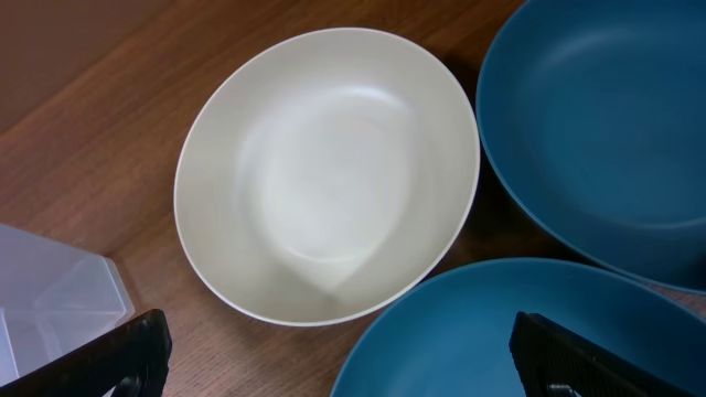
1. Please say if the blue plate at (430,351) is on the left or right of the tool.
Right.
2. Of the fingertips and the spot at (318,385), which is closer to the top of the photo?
The fingertips.
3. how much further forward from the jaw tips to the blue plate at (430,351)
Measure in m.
0.079m.
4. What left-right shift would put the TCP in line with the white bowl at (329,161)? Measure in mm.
Left by 17mm.
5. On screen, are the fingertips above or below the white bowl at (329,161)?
Below.
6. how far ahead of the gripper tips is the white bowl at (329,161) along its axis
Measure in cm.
19.1cm.
